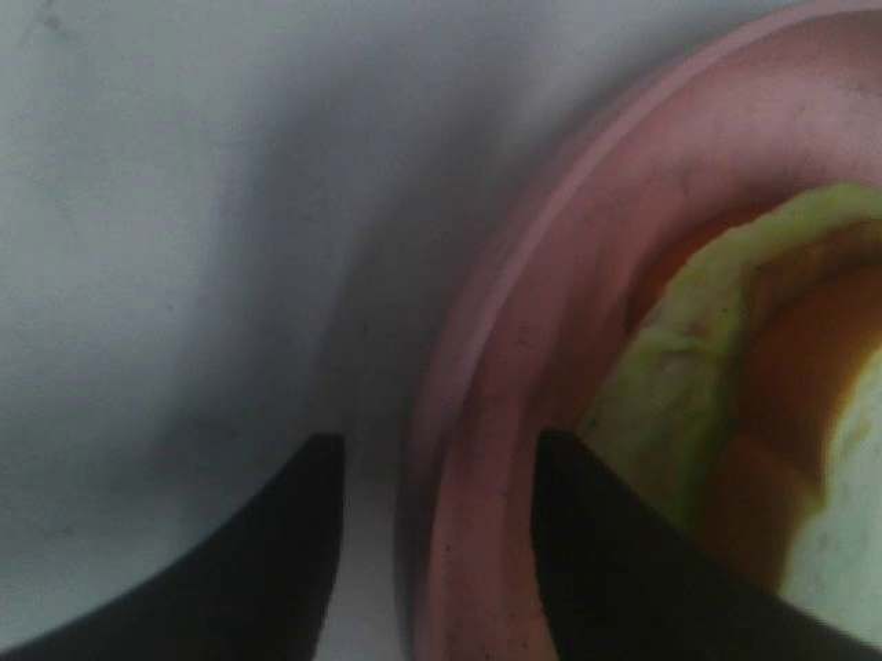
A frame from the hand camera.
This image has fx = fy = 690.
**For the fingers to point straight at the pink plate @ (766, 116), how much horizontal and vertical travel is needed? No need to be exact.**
7 cm to the right, then 6 cm up

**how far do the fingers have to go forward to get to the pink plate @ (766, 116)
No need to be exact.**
6 cm

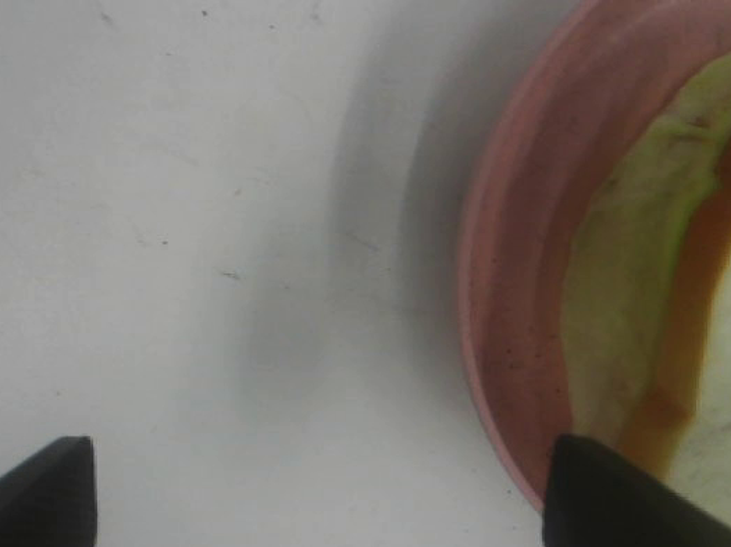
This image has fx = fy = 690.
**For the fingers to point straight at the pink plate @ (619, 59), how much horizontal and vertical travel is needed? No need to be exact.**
9 cm to the right, then 7 cm up

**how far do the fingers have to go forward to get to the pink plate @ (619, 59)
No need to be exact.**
11 cm

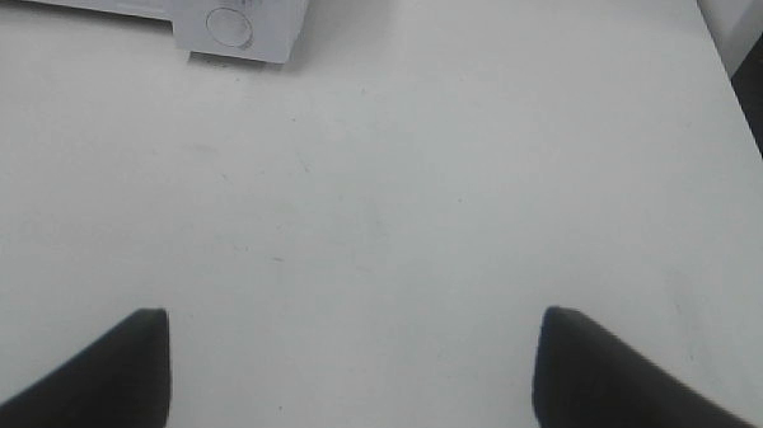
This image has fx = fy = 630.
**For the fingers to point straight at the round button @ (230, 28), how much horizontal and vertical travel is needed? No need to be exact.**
9 cm to the left, then 1 cm up

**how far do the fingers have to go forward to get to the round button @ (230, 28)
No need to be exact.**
41 cm

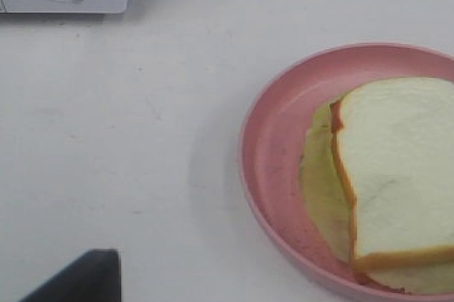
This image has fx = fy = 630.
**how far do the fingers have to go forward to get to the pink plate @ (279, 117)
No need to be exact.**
32 cm

